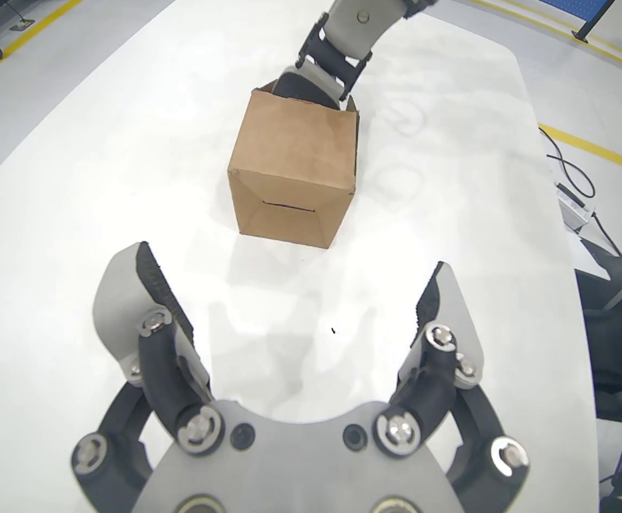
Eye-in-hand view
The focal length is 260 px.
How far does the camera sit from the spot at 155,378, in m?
Roughly 0.065 m from the viewpoint.
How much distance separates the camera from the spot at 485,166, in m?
That's 0.323 m.
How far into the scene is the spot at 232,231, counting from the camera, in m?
I'd say 0.227 m.
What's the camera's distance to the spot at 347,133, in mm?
It's 185 mm away.
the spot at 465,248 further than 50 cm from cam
no
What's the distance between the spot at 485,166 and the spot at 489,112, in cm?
roughly 12.4 cm
